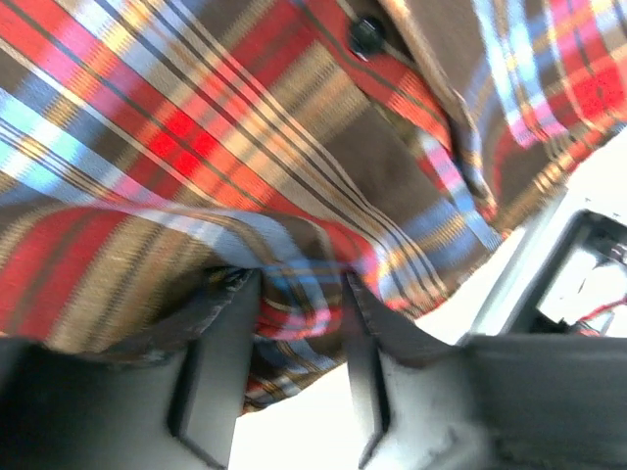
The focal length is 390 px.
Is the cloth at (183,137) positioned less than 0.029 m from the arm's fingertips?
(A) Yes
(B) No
B
